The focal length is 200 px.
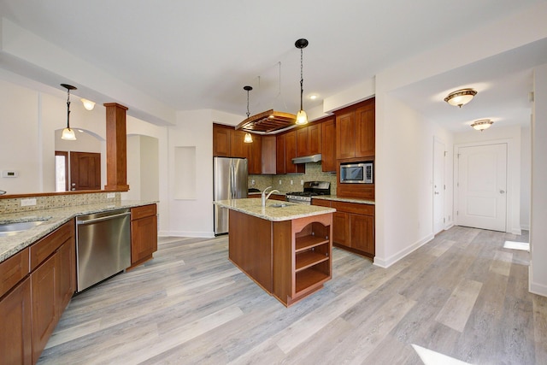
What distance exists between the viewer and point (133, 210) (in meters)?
2.82

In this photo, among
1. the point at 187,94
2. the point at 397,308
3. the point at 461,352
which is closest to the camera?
the point at 461,352

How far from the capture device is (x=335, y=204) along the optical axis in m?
3.60

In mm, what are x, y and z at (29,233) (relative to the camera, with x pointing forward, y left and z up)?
(1355, 1622, -341)

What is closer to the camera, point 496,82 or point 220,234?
point 496,82

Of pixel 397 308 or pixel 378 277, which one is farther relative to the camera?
pixel 378 277

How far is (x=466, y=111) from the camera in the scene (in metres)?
3.68

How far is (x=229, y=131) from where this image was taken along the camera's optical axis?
481 centimetres

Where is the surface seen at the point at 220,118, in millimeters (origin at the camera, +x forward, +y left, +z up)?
(4543, 1190, 1428)

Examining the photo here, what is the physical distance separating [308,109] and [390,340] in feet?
13.4

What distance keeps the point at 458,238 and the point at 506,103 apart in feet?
8.52

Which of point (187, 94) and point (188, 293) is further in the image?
point (187, 94)

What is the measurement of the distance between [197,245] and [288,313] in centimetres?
249

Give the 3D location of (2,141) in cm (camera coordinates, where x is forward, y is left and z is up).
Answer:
(353, 470, 71)

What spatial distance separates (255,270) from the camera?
2.54 m

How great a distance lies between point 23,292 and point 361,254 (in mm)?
3636

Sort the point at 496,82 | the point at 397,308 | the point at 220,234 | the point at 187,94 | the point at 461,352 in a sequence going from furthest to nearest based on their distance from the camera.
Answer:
the point at 220,234 > the point at 187,94 > the point at 496,82 > the point at 397,308 > the point at 461,352

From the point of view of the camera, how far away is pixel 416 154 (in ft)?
12.0

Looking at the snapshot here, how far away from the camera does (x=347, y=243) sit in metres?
3.46

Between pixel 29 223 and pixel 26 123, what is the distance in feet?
11.1

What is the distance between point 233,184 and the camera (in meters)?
4.73

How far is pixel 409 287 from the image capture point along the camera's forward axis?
2.39 metres

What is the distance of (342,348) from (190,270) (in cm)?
211
